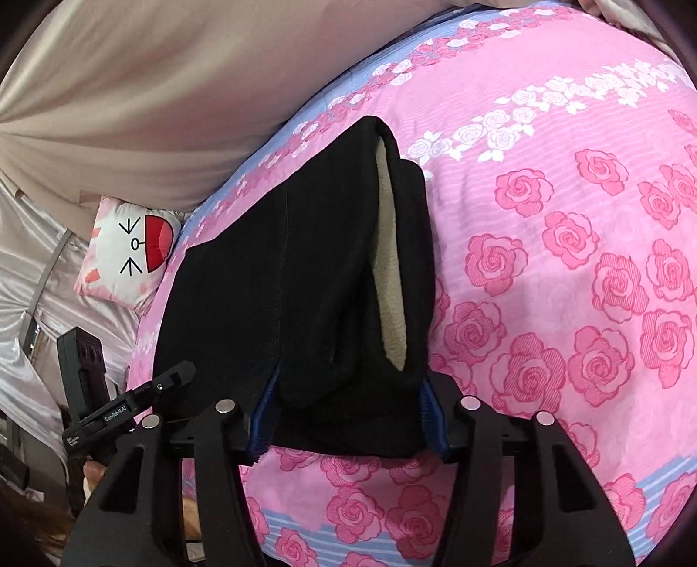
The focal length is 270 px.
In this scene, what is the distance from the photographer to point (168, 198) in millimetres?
662

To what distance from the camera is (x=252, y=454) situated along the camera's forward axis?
64mm

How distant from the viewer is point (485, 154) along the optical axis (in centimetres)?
14.3

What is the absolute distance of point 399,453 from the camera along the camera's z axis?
0.324ft

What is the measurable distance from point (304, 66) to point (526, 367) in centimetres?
50.5

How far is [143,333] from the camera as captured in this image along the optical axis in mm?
647

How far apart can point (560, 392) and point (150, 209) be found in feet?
3.309

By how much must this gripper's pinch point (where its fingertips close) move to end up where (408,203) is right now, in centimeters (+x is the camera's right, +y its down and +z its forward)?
(3.1, -7.8, 0.1)

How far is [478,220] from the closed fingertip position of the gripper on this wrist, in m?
0.100

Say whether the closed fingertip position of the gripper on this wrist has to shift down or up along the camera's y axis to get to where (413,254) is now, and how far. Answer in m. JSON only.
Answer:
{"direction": "up", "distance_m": 0.050}

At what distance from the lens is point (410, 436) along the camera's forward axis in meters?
0.100

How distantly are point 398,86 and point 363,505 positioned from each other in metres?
0.420

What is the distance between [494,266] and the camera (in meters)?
0.113

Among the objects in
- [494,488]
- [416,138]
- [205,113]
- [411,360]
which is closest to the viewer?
[494,488]

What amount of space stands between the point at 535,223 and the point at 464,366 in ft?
0.253

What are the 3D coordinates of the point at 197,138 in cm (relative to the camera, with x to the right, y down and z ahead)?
(-33.1, -32.3, 47.2)

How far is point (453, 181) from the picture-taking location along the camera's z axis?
0.500 ft

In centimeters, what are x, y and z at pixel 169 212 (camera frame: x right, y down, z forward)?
(-58.5, -23.7, 73.7)

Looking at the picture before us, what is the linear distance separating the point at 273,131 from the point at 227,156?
135 millimetres

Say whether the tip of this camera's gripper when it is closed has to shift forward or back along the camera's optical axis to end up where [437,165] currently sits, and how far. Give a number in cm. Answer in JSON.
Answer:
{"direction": "forward", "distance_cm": 3.9}

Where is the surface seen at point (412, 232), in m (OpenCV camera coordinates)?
(0.032, -0.025, 0.125)

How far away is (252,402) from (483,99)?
26.3 centimetres

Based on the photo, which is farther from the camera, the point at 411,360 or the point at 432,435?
the point at 411,360

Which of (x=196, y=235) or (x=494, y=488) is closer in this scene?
(x=494, y=488)

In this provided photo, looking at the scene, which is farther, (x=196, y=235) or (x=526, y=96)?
(x=196, y=235)

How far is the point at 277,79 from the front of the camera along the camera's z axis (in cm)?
36.5

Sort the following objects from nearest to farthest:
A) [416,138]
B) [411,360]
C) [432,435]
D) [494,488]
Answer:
[494,488]
[432,435]
[411,360]
[416,138]
